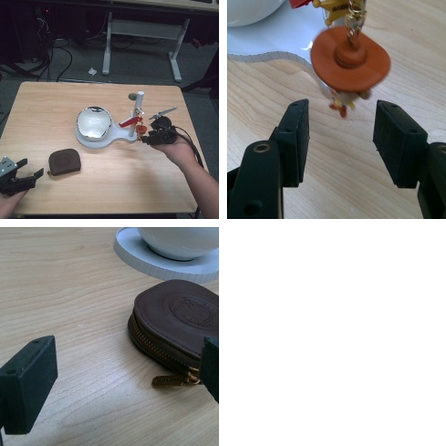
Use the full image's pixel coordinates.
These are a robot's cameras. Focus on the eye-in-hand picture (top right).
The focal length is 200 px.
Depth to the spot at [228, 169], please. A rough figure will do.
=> Close to 19cm.
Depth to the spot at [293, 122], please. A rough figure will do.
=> Close to 8cm.
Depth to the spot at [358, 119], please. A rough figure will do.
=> Close to 20cm.
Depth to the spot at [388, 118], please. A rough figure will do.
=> Close to 9cm.
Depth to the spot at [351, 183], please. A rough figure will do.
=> Close to 19cm.
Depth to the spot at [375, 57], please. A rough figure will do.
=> Close to 12cm.
